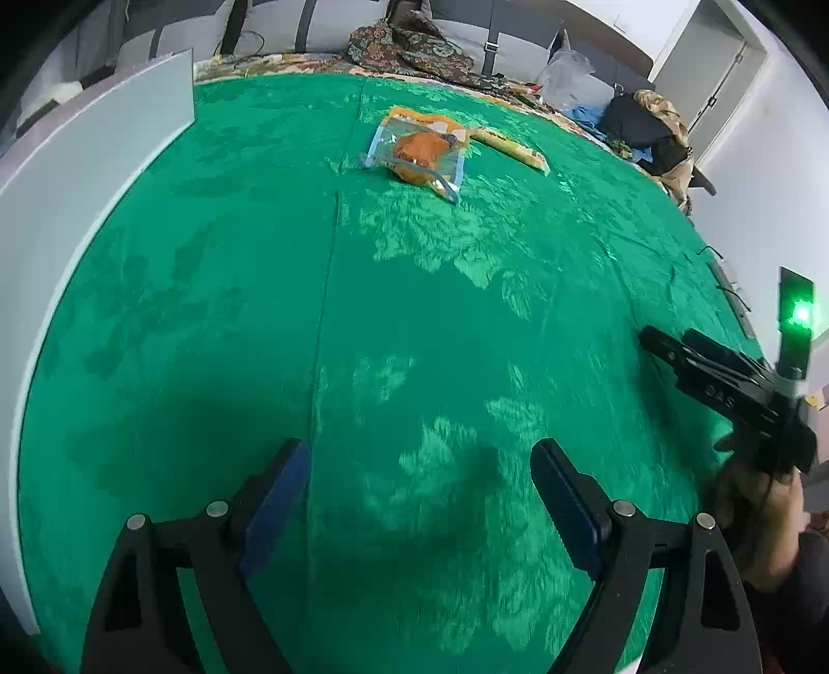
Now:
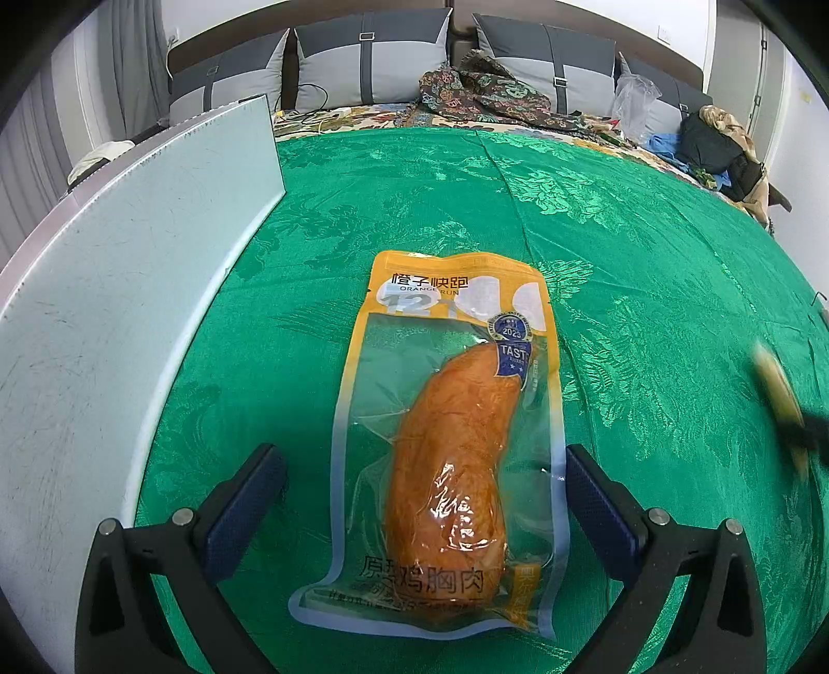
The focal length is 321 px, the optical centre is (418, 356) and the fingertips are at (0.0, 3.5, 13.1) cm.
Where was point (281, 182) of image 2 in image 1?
[193, 114]
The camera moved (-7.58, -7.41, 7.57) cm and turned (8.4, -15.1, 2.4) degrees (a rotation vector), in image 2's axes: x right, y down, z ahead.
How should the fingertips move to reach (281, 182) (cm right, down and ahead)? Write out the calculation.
Same point in image 1: (193, 114)
Lens distortion: too large to triangulate
Depth ≈ 23.6 cm
Right of the camera ≈ -12.2 cm
Down from the camera ≈ -15.4 cm
From the fingertips = (right, down, depth) - fingertips = (-12.2, -15.4, 23.6) - (0.0, 3.5, 13.1) = (-12.2, -18.9, 10.5) cm
Would closing now pinch that exact spot? no
